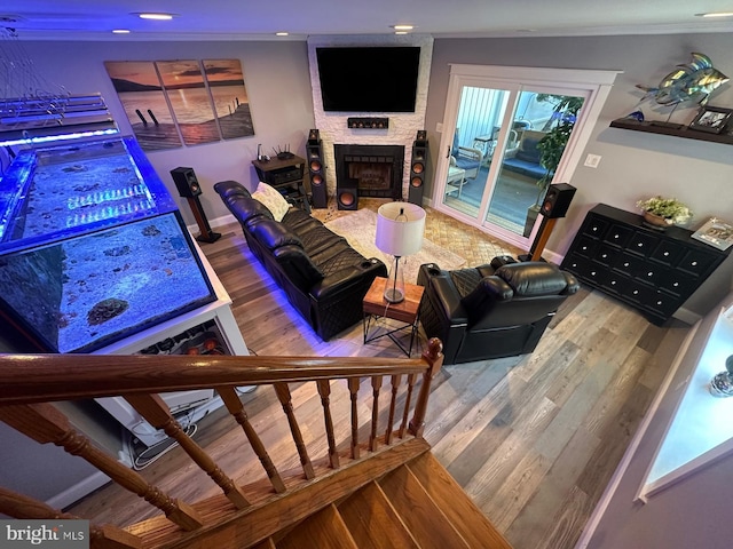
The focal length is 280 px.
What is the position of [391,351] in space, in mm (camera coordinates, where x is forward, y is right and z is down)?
(2627, 228, 717)

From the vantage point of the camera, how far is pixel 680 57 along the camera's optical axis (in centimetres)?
230

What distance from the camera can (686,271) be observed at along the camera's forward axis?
8.40 ft

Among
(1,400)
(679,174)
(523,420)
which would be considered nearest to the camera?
(1,400)

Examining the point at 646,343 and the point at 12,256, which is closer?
the point at 12,256

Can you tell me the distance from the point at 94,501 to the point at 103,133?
2.61 metres

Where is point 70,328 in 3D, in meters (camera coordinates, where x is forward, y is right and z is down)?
(1.44, -1.51, 0.28)

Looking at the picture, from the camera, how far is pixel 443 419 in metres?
2.15

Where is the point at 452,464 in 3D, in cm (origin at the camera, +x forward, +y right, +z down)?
(192, 59, 129)

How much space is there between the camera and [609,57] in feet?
8.61

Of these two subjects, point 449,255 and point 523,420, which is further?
point 449,255

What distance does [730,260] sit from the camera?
2492 mm

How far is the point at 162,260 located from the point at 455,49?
418 cm

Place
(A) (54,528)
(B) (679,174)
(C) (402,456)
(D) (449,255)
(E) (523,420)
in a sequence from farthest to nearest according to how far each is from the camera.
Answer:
1. (D) (449,255)
2. (B) (679,174)
3. (E) (523,420)
4. (C) (402,456)
5. (A) (54,528)

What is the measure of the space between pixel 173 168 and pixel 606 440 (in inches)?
205

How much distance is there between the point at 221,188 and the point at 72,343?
2002 mm

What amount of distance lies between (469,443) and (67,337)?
2489mm

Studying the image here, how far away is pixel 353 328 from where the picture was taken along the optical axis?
2.86 m

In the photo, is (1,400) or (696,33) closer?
(1,400)

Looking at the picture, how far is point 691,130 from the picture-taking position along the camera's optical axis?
2.32m

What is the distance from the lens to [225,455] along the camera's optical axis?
6.31 ft

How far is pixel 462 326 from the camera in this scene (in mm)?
2186

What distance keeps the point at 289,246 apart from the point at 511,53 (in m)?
3.37
